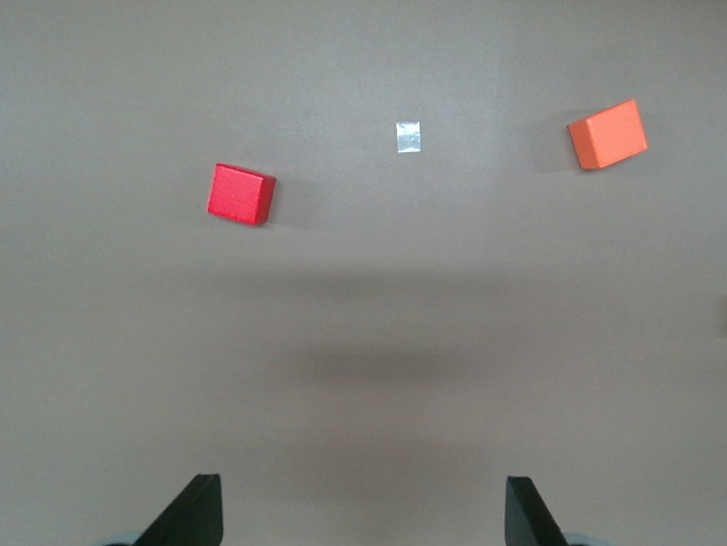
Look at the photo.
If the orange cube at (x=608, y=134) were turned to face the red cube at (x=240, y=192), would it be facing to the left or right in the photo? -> left
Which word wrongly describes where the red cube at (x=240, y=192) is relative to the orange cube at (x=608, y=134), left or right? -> right
